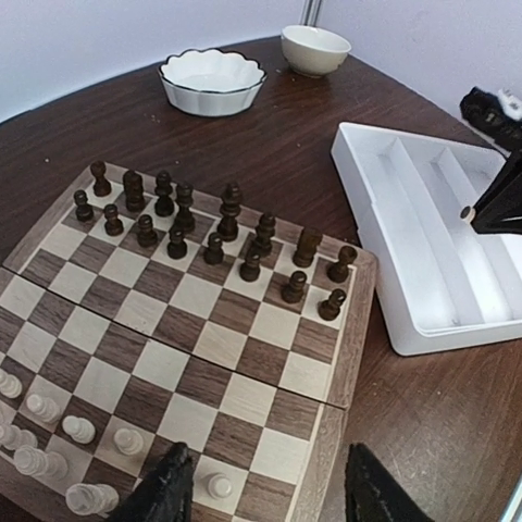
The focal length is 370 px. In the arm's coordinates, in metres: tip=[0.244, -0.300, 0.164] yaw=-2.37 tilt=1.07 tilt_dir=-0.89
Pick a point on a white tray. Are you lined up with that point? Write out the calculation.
White tray: pixel (456, 287)
Going straight down, the gripper lands at: (236, 485)
Gap right in the image ≈ 0.202 m
Gap up in the image ≈ 0.166 m
Image right, in the arm's axes = (cos(yaw), sin(yaw)) = (cos(-2.37), sin(-2.37)) = (-0.717, -0.697)
Image up, in the arm's axes = (-sin(yaw), cos(yaw)) = (0.697, -0.717)
Move = gap right · image right + gap up · image up = 0.202 · (-0.717, -0.697) + 0.166 · (0.697, -0.717) = (-0.029, -0.260) m
Target = tip + move = (0.244, -0.300) + (-0.029, -0.260) = (0.215, -0.560) m
Distance to move = √((-0.029)² + (-0.260)²) = 0.262 m
Lined up (within 0.02 m)? 0.262 ≥ 0.02, so no
